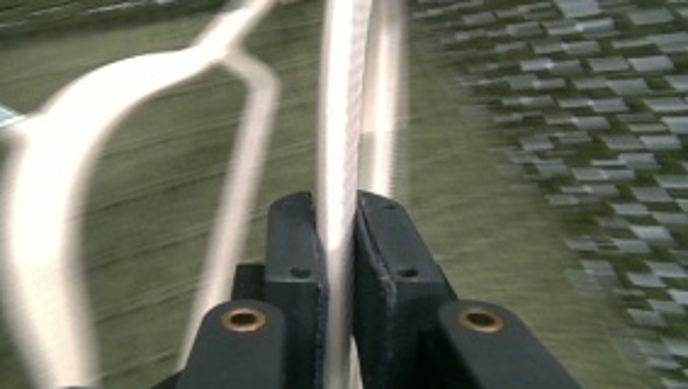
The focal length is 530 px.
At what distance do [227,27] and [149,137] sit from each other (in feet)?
0.267

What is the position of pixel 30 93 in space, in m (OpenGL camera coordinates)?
(-0.150, 0.049, -0.237)

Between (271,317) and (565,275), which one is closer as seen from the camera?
(271,317)

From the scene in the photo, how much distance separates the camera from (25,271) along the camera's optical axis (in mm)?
197

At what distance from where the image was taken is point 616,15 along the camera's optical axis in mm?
213

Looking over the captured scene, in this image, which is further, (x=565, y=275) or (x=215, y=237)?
(x=565, y=275)

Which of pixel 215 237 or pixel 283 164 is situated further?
pixel 283 164

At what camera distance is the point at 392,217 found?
3.88 inches

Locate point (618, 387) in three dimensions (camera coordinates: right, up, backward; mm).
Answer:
(113, -80, -232)

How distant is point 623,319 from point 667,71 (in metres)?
0.108

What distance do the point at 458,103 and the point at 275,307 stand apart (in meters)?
0.243

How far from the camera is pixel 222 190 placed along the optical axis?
0.237m

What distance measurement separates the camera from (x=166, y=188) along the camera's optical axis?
23.1cm

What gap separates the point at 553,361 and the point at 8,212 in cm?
21.8

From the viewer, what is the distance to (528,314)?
24.0 centimetres

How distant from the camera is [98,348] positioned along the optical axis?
0.626 feet

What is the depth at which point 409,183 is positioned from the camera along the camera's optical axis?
262 mm

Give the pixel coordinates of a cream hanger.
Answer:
(127,108)
